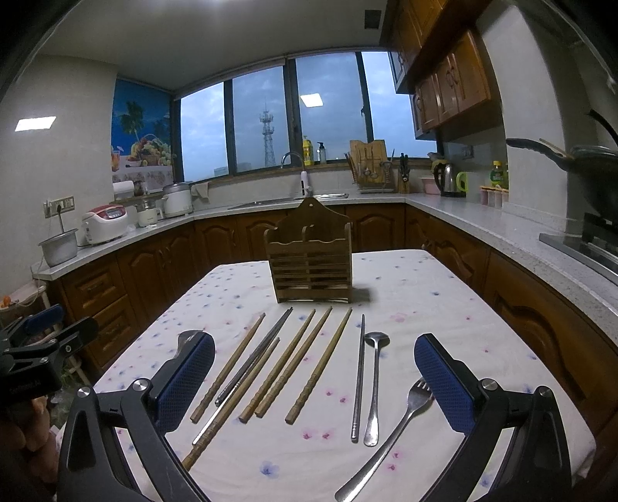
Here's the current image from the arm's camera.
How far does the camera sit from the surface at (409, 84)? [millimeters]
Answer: 1296 millimeters from the camera.
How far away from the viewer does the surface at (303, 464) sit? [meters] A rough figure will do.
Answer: That's 0.16 meters.
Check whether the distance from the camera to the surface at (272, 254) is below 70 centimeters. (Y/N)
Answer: Y
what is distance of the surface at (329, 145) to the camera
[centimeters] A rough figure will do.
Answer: About 190 centimeters.
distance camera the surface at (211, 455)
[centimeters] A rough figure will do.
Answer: Depth: 16 centimeters.
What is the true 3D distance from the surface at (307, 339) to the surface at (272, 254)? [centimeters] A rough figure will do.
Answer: Looks like 17 centimeters.
